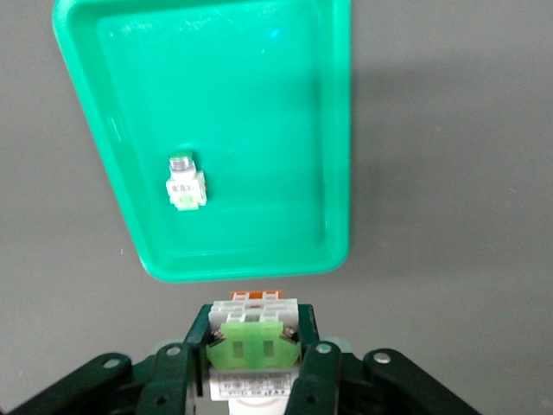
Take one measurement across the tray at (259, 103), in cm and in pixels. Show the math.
Real size ~ 26.4 cm
Edges: (95, 141), (350, 141)
Size in pixels = 350 - 95 = 255 px
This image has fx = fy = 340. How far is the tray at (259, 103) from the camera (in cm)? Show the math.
Depth = focal length * real size / size in pixels = 340 * 26.4 / 255 = 35.2 cm
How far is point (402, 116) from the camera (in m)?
0.36
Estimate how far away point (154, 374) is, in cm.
10.2
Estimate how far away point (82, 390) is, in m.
0.10
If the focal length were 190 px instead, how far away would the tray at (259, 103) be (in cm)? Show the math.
Depth = focal length * real size / size in pixels = 190 * 26.4 / 255 = 19.7 cm
